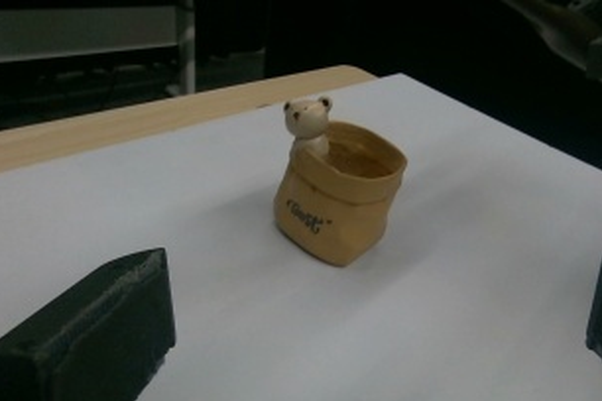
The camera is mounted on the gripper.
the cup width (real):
7 centimeters
